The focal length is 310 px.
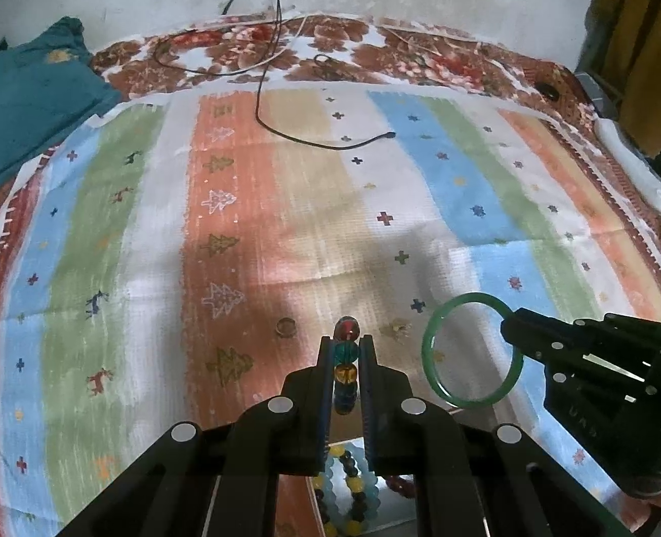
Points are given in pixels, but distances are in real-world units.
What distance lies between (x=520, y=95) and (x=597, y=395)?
36.81 inches

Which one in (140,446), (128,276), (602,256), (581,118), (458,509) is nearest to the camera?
(458,509)

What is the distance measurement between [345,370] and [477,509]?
7.8 centimetres

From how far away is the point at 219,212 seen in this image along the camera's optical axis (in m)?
0.341

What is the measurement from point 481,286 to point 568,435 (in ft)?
0.687

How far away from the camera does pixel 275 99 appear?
1.593 feet

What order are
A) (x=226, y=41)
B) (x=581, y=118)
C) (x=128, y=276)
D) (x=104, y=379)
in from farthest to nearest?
(x=581, y=118)
(x=226, y=41)
(x=128, y=276)
(x=104, y=379)

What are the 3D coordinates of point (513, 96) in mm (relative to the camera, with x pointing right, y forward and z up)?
(518, 681, 497)

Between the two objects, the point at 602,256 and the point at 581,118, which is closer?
the point at 602,256

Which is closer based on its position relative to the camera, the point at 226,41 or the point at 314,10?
the point at 226,41

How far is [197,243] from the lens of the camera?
0.313 metres

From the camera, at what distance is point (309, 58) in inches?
23.35

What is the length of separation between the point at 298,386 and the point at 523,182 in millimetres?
542

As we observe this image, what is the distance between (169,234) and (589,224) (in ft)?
2.254

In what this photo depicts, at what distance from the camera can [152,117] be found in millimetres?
432

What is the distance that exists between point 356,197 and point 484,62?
0.752 meters

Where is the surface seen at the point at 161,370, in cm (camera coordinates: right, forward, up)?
(-15.1, 23.7, -9.0)

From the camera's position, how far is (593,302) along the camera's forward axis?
339mm

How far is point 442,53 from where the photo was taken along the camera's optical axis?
0.678m

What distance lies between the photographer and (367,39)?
0.649 metres

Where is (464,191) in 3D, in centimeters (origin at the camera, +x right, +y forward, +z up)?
(19.3, 41.2, 11.2)

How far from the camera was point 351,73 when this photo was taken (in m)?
0.586

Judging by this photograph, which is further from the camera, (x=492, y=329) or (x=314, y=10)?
(x=314, y=10)
